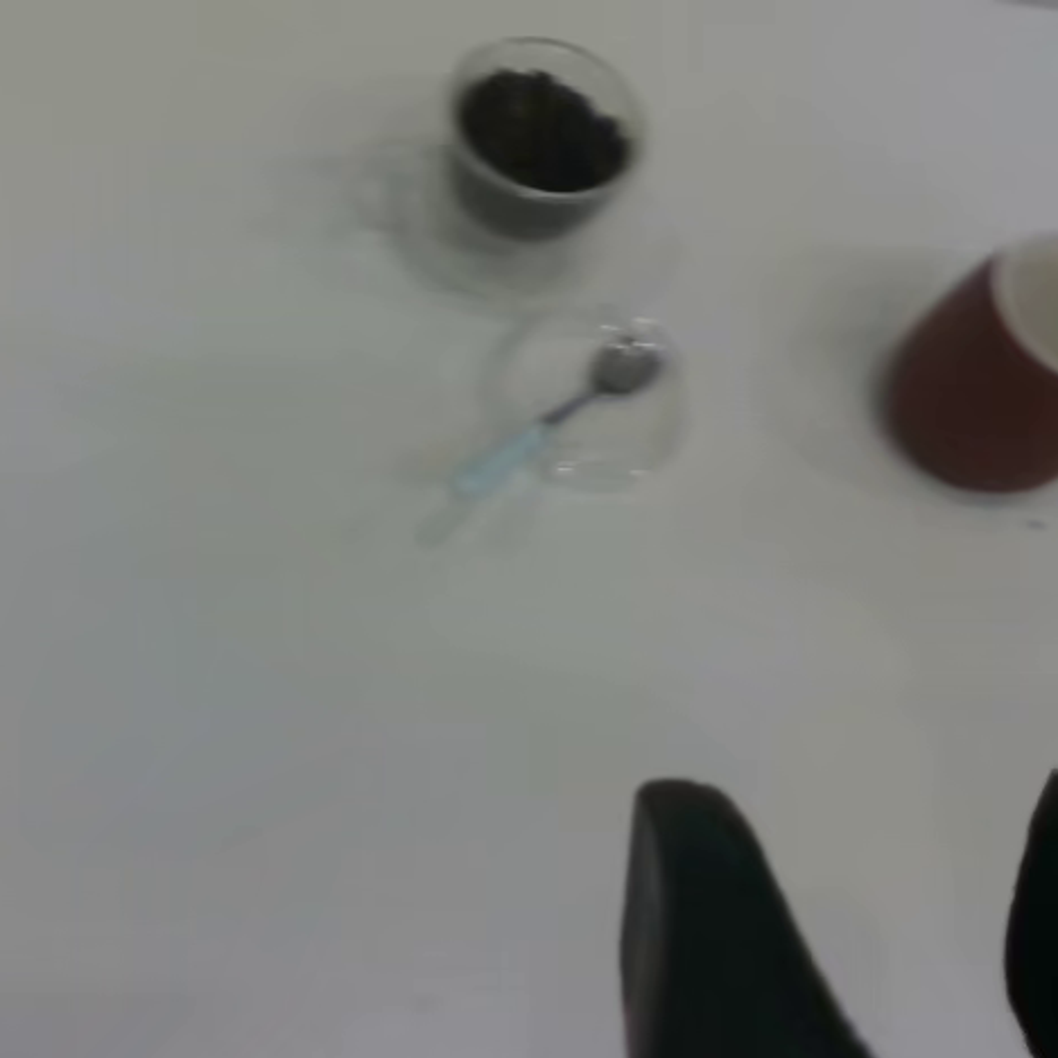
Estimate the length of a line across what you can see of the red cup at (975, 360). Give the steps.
Real span ≈ 9.4 cm
Edges: (975, 272), (975, 489)
Apparent span = 489 − 272 = 217 px
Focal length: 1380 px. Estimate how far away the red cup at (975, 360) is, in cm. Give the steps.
Distance = focal length × real span ÷ apparent span = 1380 × 9.4 ÷ 217 = 59.8 cm
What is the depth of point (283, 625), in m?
0.528
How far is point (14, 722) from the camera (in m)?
0.497
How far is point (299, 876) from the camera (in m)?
0.489
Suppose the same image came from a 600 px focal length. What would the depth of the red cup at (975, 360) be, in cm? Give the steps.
Distance = focal length × real span ÷ apparent span = 600 × 9.4 ÷ 217 = 26.0 cm
